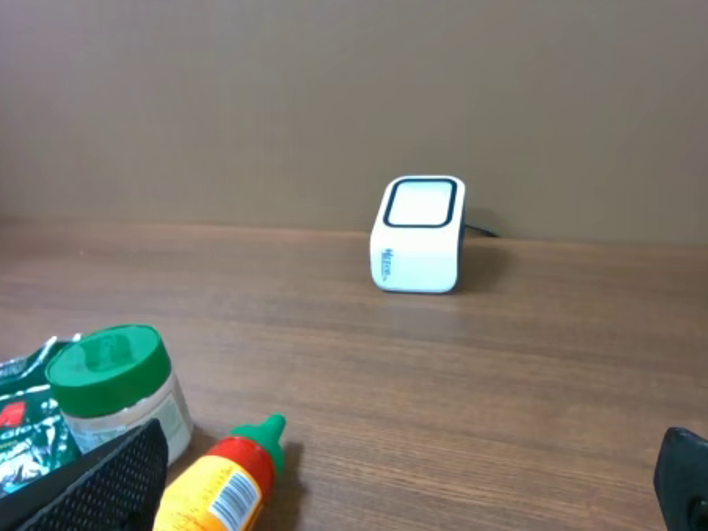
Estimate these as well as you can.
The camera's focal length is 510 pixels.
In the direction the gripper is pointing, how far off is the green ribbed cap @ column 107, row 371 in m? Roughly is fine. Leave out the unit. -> 0.17
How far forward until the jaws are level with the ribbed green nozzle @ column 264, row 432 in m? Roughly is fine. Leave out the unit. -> 0.17
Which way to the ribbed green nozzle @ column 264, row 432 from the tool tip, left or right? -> left
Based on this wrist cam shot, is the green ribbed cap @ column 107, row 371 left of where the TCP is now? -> yes
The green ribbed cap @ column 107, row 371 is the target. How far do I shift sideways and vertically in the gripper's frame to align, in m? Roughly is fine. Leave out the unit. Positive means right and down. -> -0.18, 0.11
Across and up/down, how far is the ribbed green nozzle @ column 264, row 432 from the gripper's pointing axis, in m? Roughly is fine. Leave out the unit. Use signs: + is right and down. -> -0.09, 0.15
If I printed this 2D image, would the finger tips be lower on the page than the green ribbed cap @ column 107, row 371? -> yes
